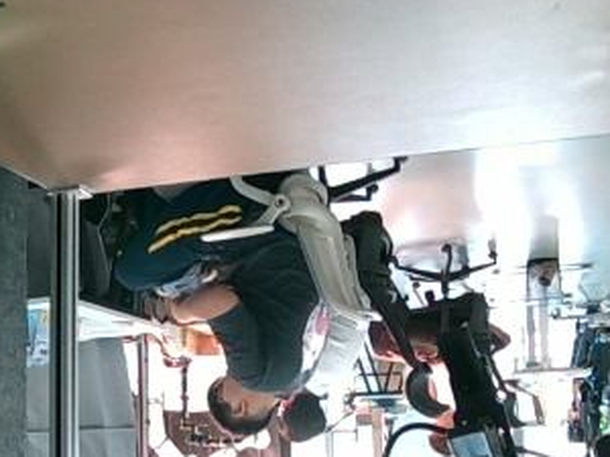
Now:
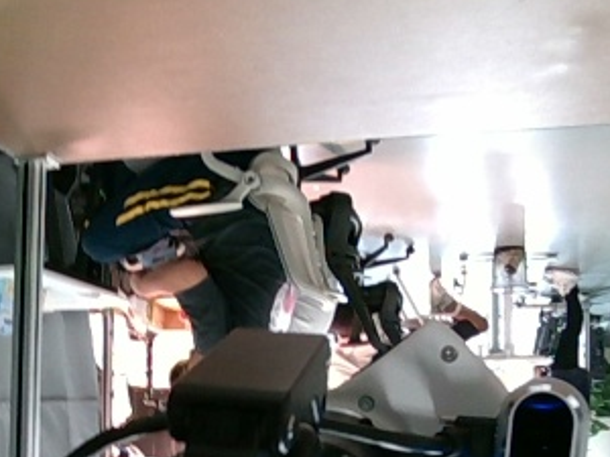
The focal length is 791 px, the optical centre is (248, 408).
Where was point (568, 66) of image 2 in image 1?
[604, 72]
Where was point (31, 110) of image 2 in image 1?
[63, 142]
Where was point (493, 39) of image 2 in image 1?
[526, 49]
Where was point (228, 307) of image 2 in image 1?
[261, 332]
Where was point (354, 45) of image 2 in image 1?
[385, 63]
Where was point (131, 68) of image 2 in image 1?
[161, 96]
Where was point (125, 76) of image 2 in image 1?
[155, 104]
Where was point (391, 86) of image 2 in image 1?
[422, 102]
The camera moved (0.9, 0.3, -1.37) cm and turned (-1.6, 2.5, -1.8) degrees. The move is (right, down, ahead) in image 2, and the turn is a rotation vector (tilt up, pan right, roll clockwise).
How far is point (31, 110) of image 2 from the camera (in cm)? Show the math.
In image 1: (63, 142)
Lens distortion: small
Corrected for the turn = (63, 142) rotated by (1.6, -2.5, 1.8) degrees = (33, 108)
Disparity in x = 33 − 31 = 2 px, too small to triangulate
Depth ≈ 122.9 cm
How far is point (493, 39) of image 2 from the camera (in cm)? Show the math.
In image 1: (526, 49)
Lens distortion: small
Corrected for the turn = (526, 49) rotated by (1.6, -2.5, 1.8) degrees = (502, 36)
Disparity in x = 502 − 493 = 9 px, too small to triangulate
Depth ≈ 99.9 cm
